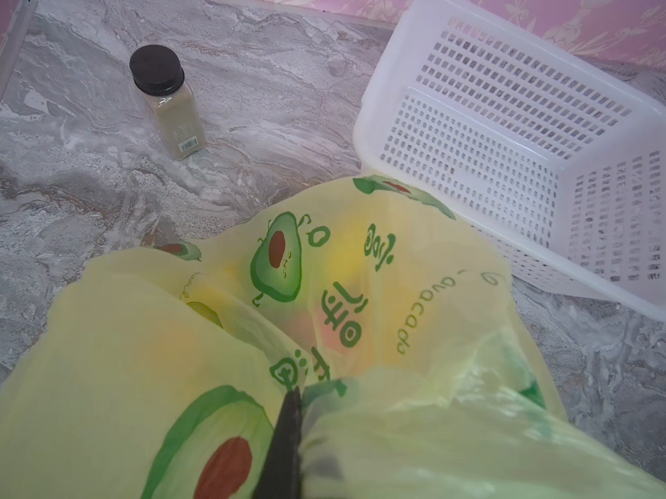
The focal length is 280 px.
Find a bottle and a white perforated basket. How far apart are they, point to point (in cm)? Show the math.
Bottle: at (159, 76), depth ≈ 24.7 cm
White perforated basket: at (545, 150), depth ≈ 41.1 cm
Difference across the image ≈ 48.2 cm
Depth difference = 41.1 − 24.7 = 16.4 cm
Distance = √(difference across the image² + depth difference²) = √(48.2² + 16.4²) = 50.9 cm
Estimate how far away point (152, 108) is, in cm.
26.3
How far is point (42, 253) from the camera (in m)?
0.289
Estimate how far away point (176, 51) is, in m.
0.386
